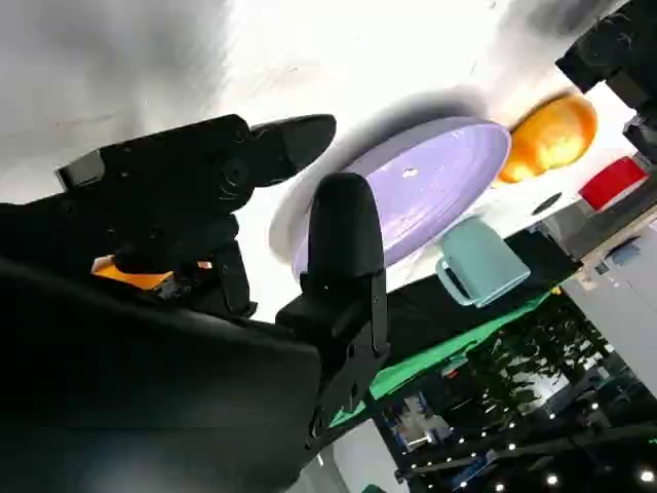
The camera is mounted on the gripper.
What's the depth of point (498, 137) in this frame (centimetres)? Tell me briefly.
I'd say 28.5 cm.
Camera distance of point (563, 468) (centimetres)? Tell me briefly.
It's roughly 398.8 cm from the lens.
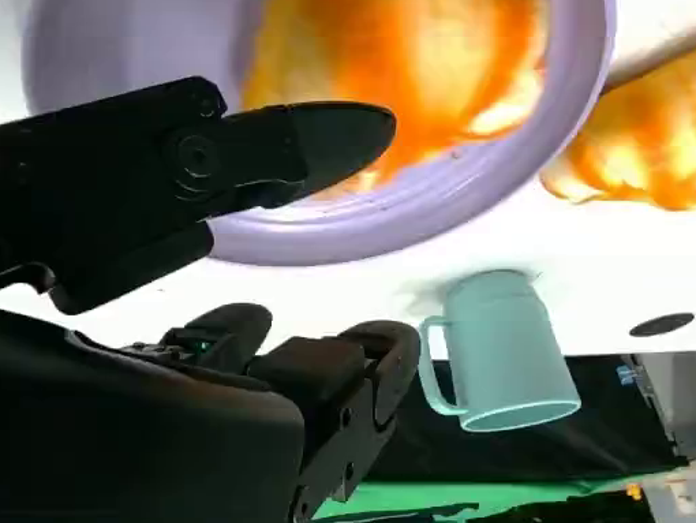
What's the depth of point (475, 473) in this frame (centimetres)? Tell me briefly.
I'd say 81.1 cm.
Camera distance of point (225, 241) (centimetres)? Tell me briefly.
It's roughly 25.7 cm from the lens.
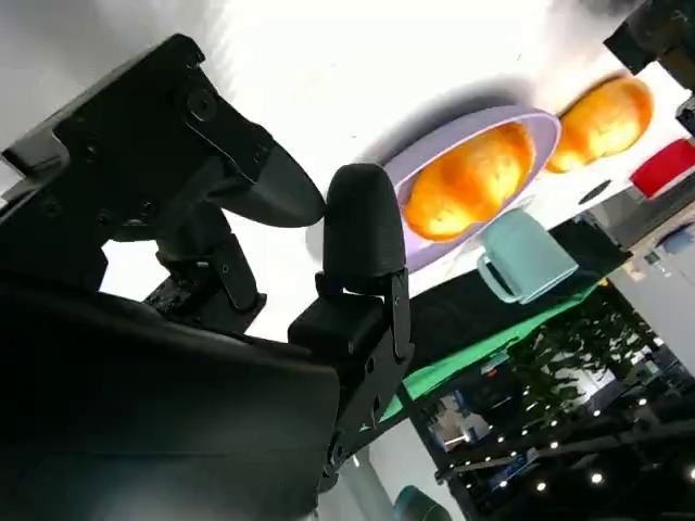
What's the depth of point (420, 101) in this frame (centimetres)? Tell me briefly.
I'd say 23.1 cm.
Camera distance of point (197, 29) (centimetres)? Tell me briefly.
It's roughly 13.5 cm from the lens.
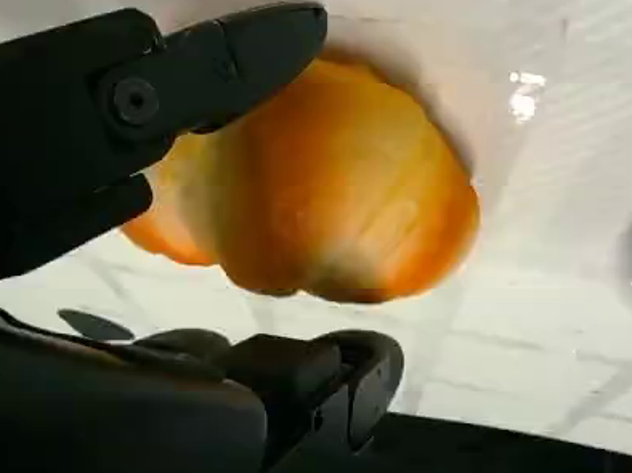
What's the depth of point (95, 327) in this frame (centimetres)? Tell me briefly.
I'd say 42.9 cm.
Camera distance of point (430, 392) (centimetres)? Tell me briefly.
It's roughly 38.1 cm from the lens.
